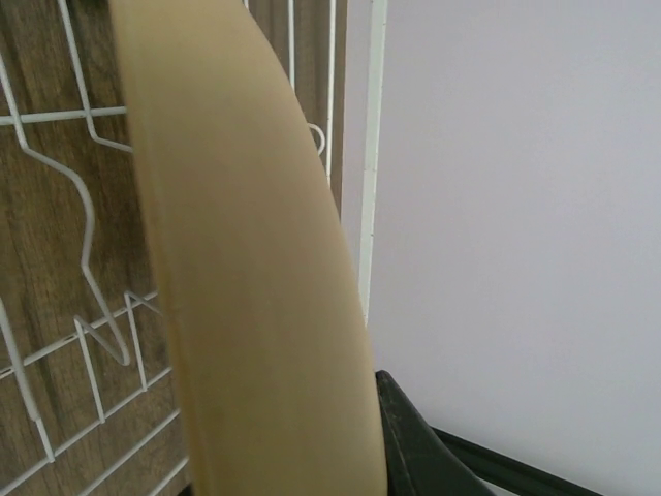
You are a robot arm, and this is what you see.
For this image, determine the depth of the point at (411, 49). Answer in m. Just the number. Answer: 0.425
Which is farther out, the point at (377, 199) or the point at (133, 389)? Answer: point at (377, 199)
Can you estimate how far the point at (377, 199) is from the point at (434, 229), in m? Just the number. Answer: 0.079
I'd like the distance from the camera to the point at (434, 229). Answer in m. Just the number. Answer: 0.485
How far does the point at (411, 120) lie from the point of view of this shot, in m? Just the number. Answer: 0.452
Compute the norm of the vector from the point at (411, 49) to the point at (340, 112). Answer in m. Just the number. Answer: 0.103
